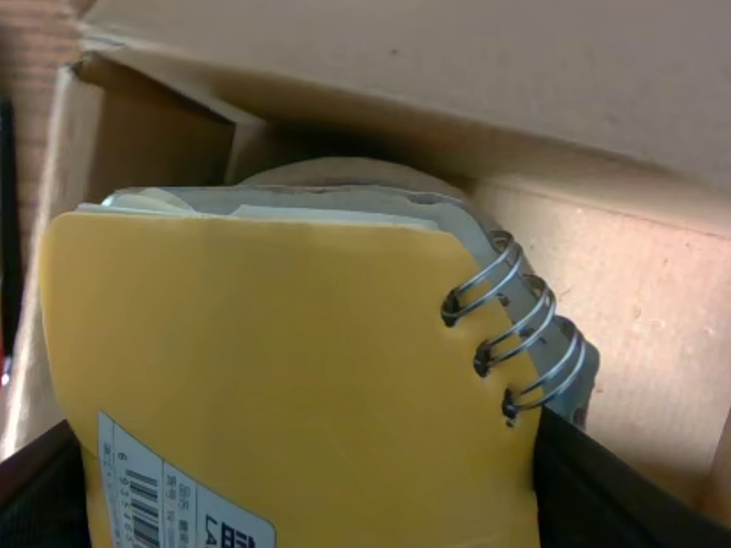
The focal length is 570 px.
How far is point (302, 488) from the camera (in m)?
0.074
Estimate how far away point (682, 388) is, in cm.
18.6
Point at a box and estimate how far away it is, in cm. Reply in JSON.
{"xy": [617, 73], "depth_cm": 9.8}
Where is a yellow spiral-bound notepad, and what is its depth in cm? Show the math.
Location: (280, 406)
Edge pixels: (55, 385), (522, 385)
Span in the image = 522 − 55 = 467 px
Real span ≈ 6.2 cm
Distance = focal length × real span ÷ span in the image = 570 × 6.2 ÷ 467 = 7.6 cm
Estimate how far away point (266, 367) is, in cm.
7.3
